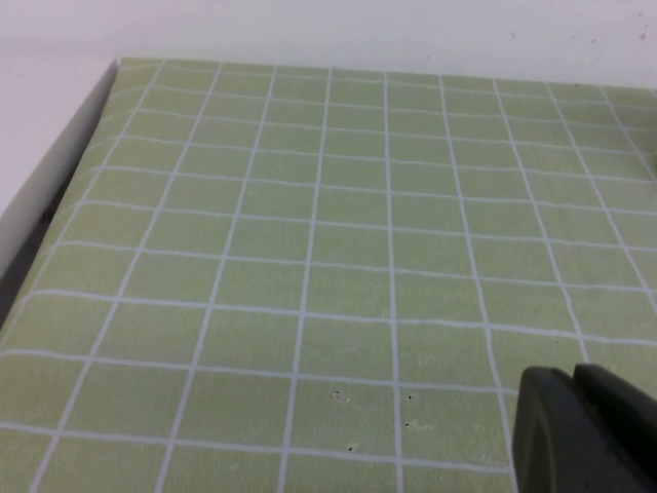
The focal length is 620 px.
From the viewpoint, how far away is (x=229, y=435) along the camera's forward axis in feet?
0.895

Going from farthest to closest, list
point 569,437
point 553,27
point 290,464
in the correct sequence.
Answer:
point 553,27
point 290,464
point 569,437

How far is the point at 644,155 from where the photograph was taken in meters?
0.492

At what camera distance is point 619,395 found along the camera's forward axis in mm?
97

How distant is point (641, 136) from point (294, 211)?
12.31 inches

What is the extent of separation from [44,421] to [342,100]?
36.0 cm

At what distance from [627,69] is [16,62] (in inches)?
22.19

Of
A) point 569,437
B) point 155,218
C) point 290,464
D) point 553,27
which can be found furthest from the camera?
point 553,27

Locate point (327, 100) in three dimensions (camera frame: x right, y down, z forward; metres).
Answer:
(0.003, -0.133, 0.532)

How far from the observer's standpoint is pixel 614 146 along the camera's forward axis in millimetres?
501

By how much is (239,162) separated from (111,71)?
0.203 metres

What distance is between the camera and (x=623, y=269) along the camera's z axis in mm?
379

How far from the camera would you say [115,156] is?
44.4 cm

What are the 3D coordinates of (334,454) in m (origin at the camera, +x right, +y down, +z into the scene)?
(0.004, 0.087, 0.269)

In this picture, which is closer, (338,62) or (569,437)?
(569,437)

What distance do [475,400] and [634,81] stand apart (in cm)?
44.9

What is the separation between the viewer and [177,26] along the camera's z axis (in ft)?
1.884

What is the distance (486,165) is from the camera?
0.464 meters

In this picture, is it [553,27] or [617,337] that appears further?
[553,27]

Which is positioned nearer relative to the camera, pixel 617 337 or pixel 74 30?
pixel 617 337

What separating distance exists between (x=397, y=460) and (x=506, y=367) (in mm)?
81

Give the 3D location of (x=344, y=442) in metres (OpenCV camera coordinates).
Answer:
(0.009, 0.083, 0.274)

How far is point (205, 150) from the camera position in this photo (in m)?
0.456
